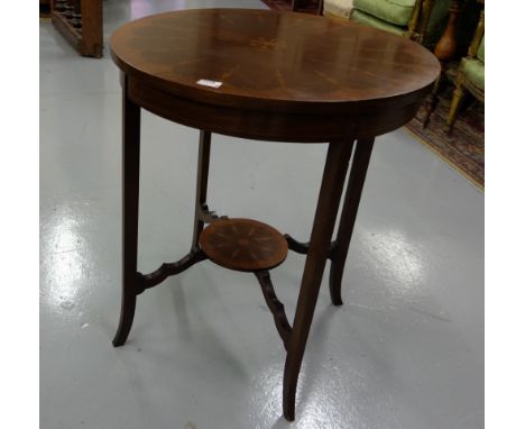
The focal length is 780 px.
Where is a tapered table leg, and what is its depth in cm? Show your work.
Pixel: (314, 267)
Opposite edges: (285, 418), (341, 142)
Apparent span = √((341 − 285)² + (418 − 142)²) = 282 px
Real span ≈ 56.7 cm
Depth = focal length × real span / apparent span = 780 × 56.7 / 282 = 156.8 cm
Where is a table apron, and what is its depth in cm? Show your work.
Pixel: (268, 119)
Opposite edges: (127, 94), (410, 119)
Apparent span = √((410 − 127)² + (119 − 94)²) = 284 px
Real span ≈ 51.0 cm
Depth = focal length × real span / apparent span = 780 × 51.0 / 284 = 140.1 cm
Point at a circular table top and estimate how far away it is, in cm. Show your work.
Pixel: (273, 58)
Opposite edges: (111, 47), (439, 72)
Apparent span = √((439 − 111)² + (72 − 47)²) = 329 px
Real span ≈ 65.3 cm
Depth = focal length × real span / apparent span = 780 × 65.3 / 329 = 154.8 cm
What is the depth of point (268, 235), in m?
2.071
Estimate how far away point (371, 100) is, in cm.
139.7
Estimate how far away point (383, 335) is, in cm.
203.1
